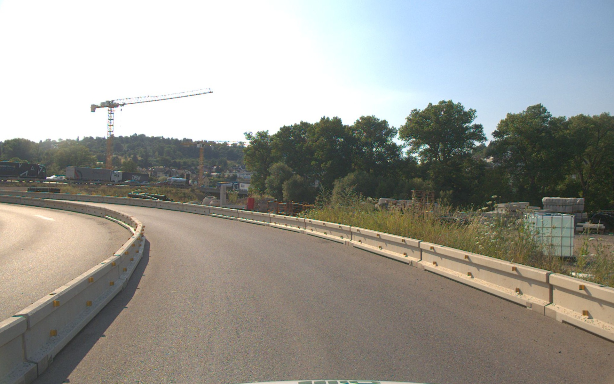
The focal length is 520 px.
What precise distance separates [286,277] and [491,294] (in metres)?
3.46

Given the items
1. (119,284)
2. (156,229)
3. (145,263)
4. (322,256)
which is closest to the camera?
(119,284)

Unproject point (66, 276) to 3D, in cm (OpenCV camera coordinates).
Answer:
(-442, 150, 929)

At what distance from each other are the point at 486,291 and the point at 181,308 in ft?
14.6

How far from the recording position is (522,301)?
6927mm

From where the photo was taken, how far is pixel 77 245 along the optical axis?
14644 mm

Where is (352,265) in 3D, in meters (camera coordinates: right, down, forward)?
(0.83, 1.48, 10.48)

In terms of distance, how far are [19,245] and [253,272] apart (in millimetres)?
8906

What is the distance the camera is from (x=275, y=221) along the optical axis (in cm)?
2115

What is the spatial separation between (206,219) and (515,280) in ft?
67.6

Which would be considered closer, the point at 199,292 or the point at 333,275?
the point at 199,292

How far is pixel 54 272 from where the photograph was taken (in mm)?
9907

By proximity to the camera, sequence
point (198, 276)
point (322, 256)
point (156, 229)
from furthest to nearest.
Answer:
point (156, 229), point (322, 256), point (198, 276)

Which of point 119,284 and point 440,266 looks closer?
point 119,284

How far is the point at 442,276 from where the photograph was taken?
9.18 meters

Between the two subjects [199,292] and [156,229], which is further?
[156,229]

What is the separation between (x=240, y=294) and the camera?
25.1 feet

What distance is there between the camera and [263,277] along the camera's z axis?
917 cm

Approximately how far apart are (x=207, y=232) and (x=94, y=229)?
468 centimetres

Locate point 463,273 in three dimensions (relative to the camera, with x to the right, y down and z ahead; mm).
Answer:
(2555, 1347, 8686)

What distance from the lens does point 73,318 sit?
569cm

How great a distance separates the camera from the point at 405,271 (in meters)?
9.71

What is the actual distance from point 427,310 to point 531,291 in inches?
58.0
